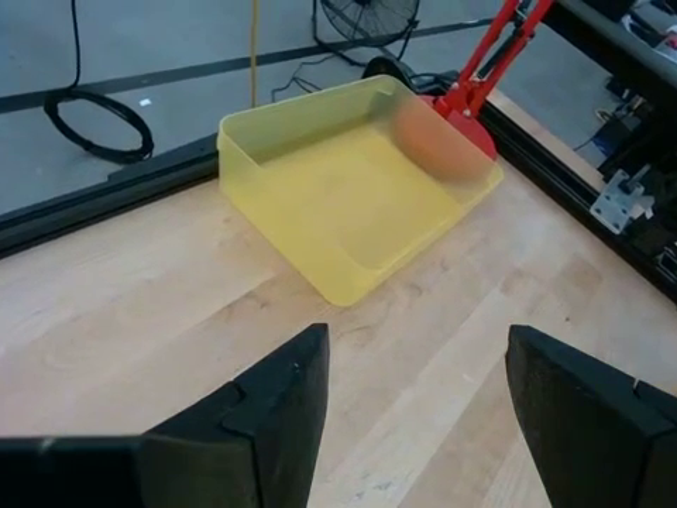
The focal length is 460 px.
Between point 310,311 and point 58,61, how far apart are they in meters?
1.759

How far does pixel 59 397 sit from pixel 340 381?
18.0 cm

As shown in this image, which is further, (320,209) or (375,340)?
(320,209)

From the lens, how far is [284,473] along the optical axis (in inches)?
2.82

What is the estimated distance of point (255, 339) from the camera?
34.6cm

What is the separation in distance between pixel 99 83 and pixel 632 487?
193.3 cm

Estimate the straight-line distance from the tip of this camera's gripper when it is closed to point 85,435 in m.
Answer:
0.249

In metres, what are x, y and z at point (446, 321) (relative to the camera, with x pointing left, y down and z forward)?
(-0.102, 0.063, 0.421)

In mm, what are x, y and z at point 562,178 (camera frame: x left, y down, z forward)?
(-327, -110, 644)

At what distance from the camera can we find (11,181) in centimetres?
131.3

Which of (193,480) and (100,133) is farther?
(100,133)

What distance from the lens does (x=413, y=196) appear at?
518 millimetres

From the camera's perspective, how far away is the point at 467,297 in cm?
44.9

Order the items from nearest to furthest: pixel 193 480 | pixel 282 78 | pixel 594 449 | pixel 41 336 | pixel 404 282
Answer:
pixel 193 480
pixel 594 449
pixel 41 336
pixel 404 282
pixel 282 78

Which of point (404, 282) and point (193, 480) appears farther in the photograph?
point (404, 282)

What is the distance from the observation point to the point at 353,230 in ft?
1.485

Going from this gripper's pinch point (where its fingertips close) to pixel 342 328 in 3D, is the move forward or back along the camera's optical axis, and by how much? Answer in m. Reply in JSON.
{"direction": "forward", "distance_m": 0.270}

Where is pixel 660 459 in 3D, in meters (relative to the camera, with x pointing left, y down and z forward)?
(-0.040, 0.025, 0.053)

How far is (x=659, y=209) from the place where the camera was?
55.5cm

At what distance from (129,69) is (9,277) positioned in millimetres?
1704

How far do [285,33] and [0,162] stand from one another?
4.945 ft

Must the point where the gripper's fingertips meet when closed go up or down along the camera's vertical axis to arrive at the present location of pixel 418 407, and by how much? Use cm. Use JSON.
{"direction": "down", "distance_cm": 10.1}

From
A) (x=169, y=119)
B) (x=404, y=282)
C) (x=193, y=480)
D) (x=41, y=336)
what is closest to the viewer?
(x=193, y=480)

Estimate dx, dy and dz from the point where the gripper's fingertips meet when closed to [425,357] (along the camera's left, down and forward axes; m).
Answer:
(-0.056, 0.069, 0.279)

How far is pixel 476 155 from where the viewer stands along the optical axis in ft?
1.648

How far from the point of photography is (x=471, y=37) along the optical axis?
3.198m

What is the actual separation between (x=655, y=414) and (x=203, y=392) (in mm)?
292
